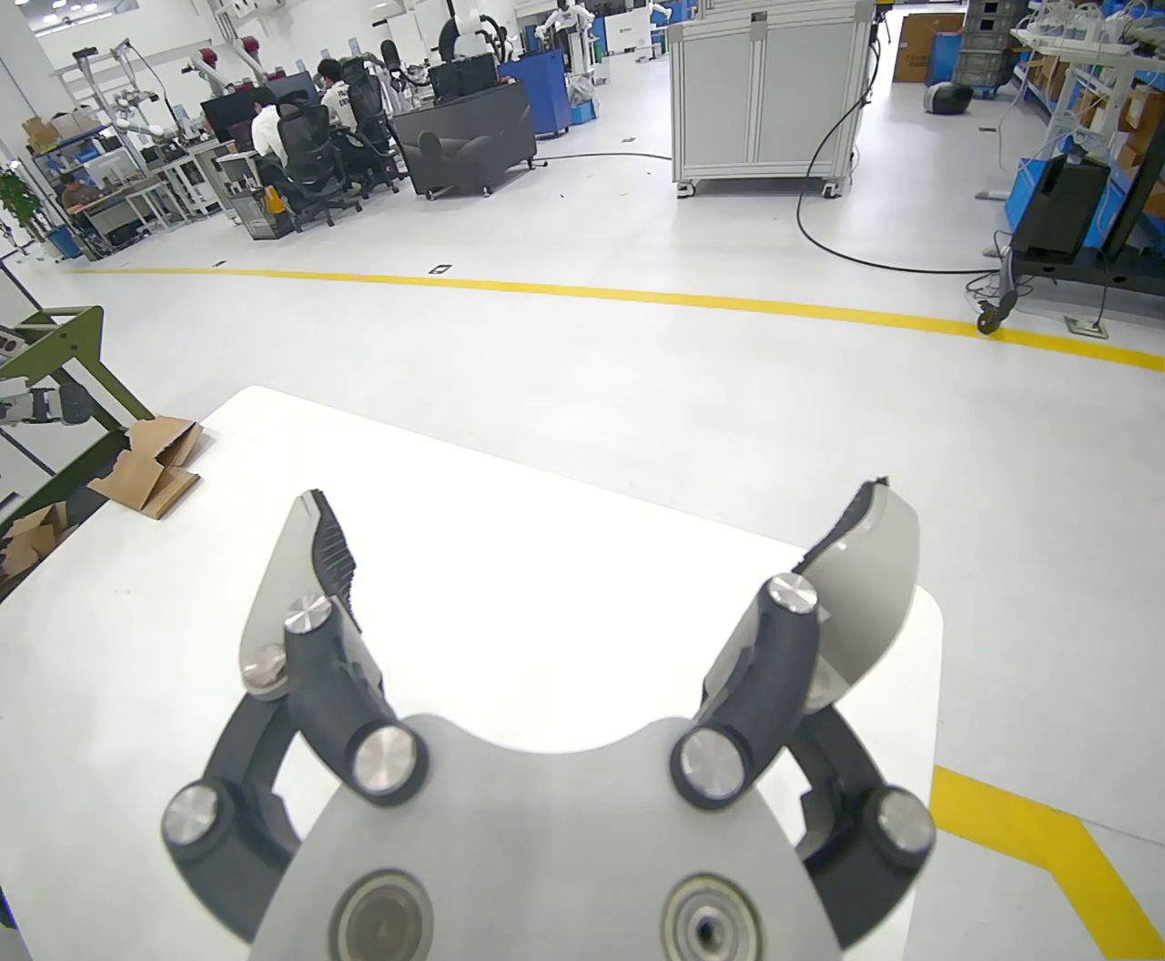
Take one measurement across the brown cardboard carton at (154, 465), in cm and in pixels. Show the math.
Actual size ~ 14.9 cm
Opposite edges: (125, 505), (188, 420)
Size in the image = sqrt((188 - 125)**2 + (505 - 420)**2) = 106 px
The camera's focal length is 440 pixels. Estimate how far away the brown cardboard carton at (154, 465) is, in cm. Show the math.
Depth = focal length * actual size / size in the image = 440 * 14.9 / 106 = 61.8 cm
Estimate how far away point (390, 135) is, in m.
2.54
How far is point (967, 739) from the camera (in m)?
0.70
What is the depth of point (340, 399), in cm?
172.4
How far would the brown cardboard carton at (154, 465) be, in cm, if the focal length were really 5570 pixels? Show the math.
Depth = focal length * actual size / size in the image = 5570 * 14.9 / 106 = 783.0 cm
